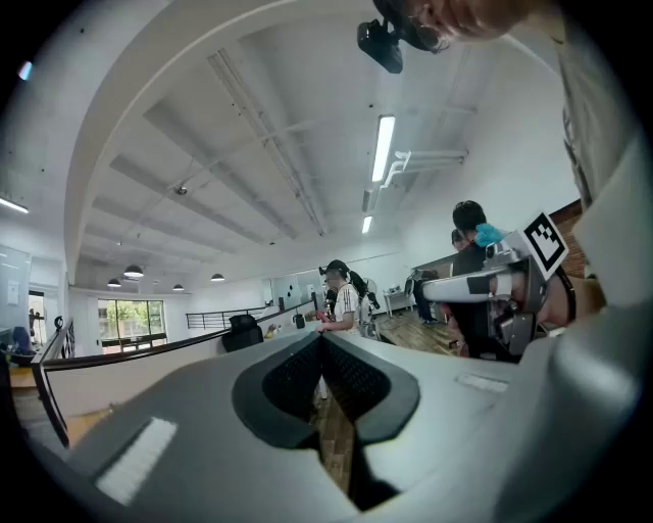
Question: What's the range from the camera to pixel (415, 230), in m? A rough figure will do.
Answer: 4.33

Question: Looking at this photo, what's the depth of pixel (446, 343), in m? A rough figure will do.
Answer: 1.97

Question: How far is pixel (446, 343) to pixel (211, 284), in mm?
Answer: 8249

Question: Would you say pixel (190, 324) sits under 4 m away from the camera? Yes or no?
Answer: no

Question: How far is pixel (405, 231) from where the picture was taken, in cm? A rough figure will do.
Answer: 507

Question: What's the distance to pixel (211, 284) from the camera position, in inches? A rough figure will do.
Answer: 241

